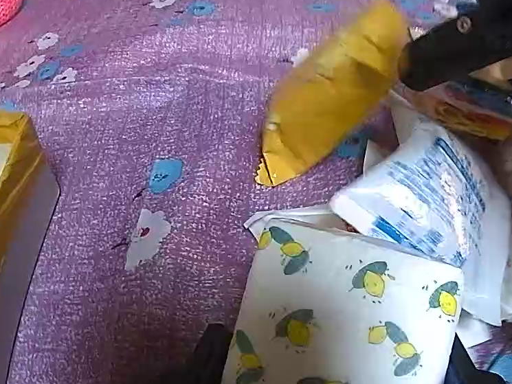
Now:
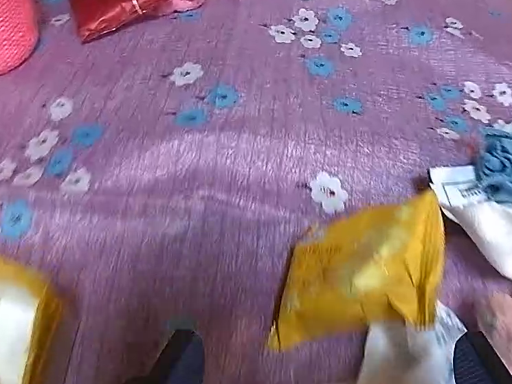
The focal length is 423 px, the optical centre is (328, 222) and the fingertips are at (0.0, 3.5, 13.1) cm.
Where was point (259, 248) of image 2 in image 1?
[244, 98]
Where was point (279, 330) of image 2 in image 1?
[267, 161]
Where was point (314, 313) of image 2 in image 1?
[300, 131]
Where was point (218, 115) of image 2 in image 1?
[198, 19]
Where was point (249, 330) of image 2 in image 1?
[237, 165]
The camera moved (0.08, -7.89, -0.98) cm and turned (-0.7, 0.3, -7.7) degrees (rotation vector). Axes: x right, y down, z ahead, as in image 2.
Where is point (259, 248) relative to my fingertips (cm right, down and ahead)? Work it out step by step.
Match in image 1: (244, 98)
Lens distortion: small
Without the rotation = (244, 98) rotated by (0.7, -0.3, 7.7) degrees = (259, 82)
Disparity in y = 82 - 248 = -166 px
Pixels from centre = 82 - 222 = -140 px
Depth = (focal length · move down - pixels from centre · move ahead) / disparity = (423 · (-7.89) - (-140) · (-0.98)) / (-166) = (-3337.47 - 137.2) / (-166) = -3474.67 / (-166) = 20.9 cm
Right of the camera = (x - centre x) · depth / focal length = (259 - 328) · 20.9 / 423 = -3.4 cm
Down from the camera = (y - centre y) · depth / focal length = (248 - 222) · 20.9 / 423 = 1.3 cm
Offset = (right, down, depth) - fingertips = (-3.4, 1.3, 20.9) - (0.0, 3.5, 13.1) = (-3.4, -2.2, 7.8) cm
Would closing now pinch that exact spot? no
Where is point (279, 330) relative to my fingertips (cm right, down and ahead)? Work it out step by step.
Match in image 1: (267, 161)
Lens distortion: small
Without the rotation = (267, 161) rotated by (0.7, -0.3, 7.7) degrees = (274, 148)
Disparity in y = 148 - 330 = -182 px
Pixels from centre = 148 - 222 = -74 px
Depth = (focal length · move down - pixels from centre · move ahead) / disparity = (423 · (-7.89) - (-74) · (-0.98)) / (-182) = (-3337.47 - 72.52) / (-182) = -3409.99 / (-182) = 18.7 cm
Right of the camera = (x - centre x) · depth / focal length = (279 - 328) · 18.7 / 423 = -2.2 cm
Down from the camera = (y - centre y) · depth / focal length = (330 - 222) · 18.7 / 423 = 4.8 cm
Offset = (right, down, depth) - fingertips = (-2.2, 4.8, 18.7) - (0.0, 3.5, 13.1) = (-2.2, 1.3, 5.6) cm
Would closing now pinch that exact spot? no
